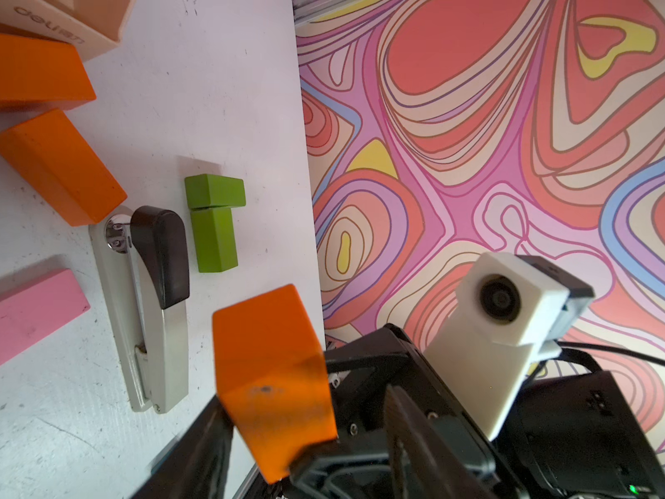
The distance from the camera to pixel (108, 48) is 16.2 cm.
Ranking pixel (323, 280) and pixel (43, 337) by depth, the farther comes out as pixel (323, 280).
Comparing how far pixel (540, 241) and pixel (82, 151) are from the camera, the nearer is pixel (82, 151).
